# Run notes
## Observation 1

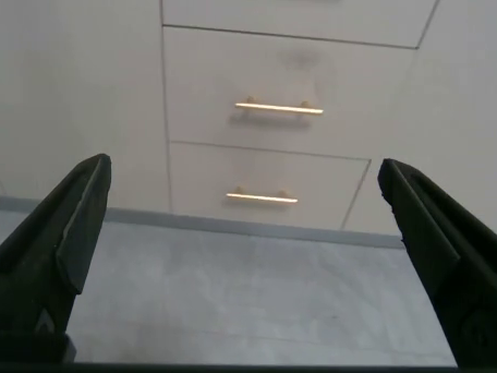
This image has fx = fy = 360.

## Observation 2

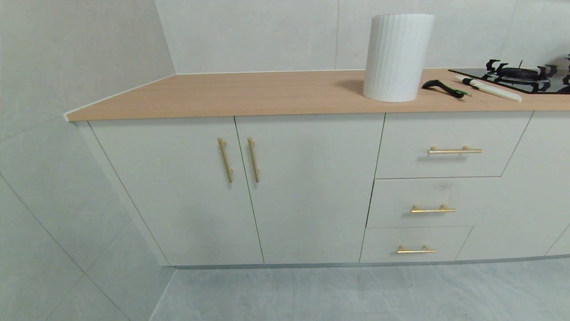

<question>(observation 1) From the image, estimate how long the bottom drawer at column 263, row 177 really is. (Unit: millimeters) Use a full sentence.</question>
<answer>Measured along its longest side, the bottom drawer at column 263, row 177 is about 373 millimetres.</answer>
